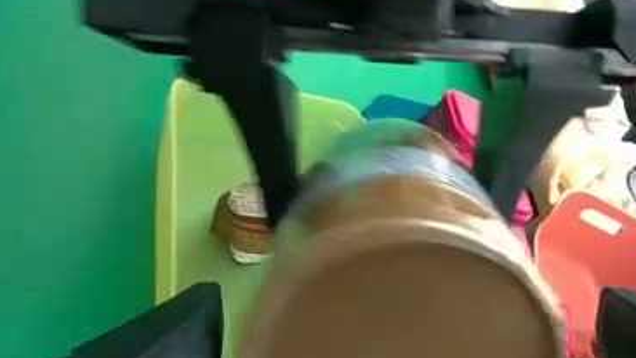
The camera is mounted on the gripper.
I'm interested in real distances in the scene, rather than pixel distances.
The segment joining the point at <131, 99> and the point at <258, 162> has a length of 23.9 centimetres.
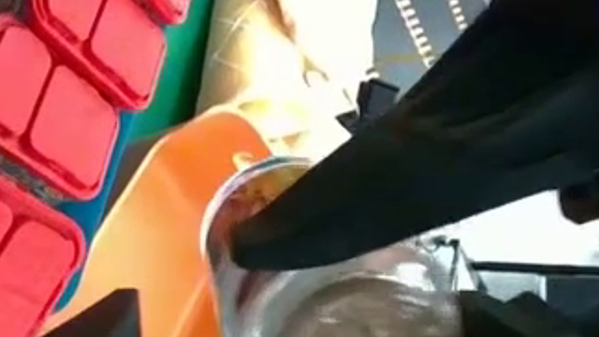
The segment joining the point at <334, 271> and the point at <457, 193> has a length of 2.2 centimetres.
